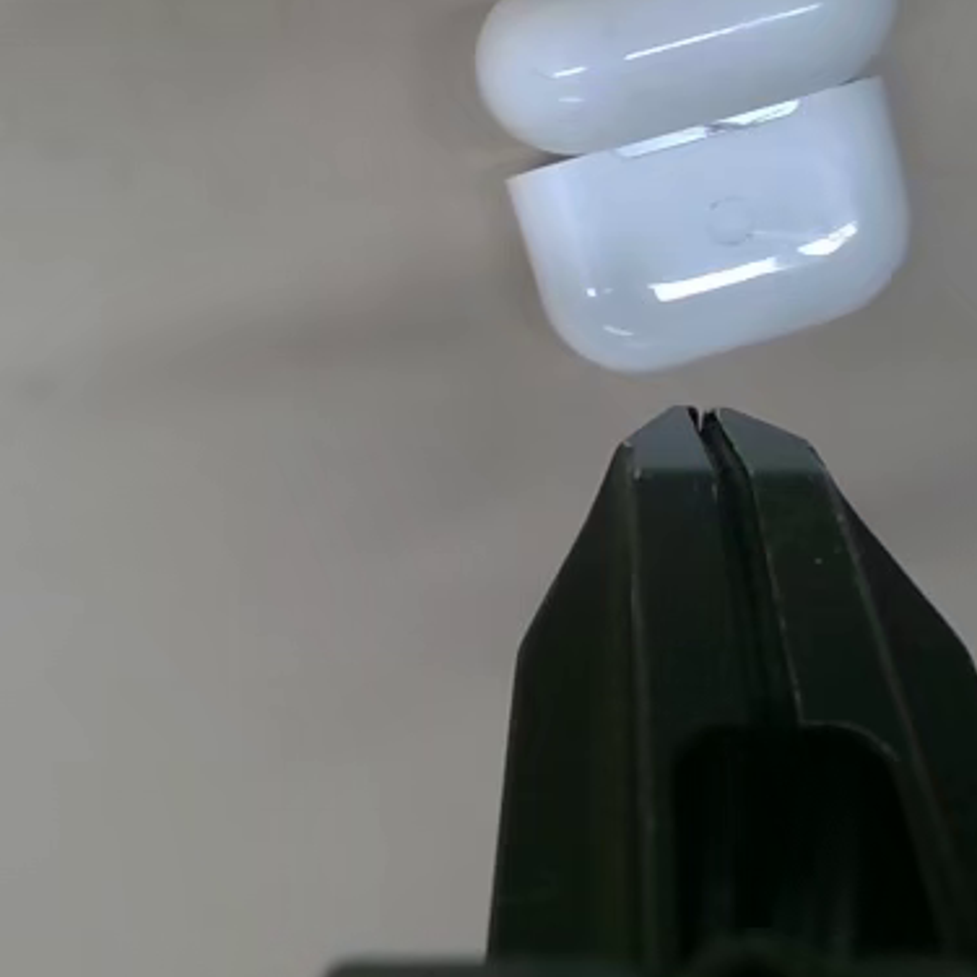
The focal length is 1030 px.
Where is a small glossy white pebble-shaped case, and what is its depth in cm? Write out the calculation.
Pixel: (723, 216)
Edge pixels: (513, 197), (884, 99)
Size in the image = √((884 - 513)² + (197 - 99)²) = 384 px
True size ≈ 4.9 cm
Depth = focal length · true size / size in the image = 1030 · 4.9 / 384 = 13.1 cm
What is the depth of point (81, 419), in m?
0.141
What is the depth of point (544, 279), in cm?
12.7
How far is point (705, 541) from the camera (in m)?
0.073
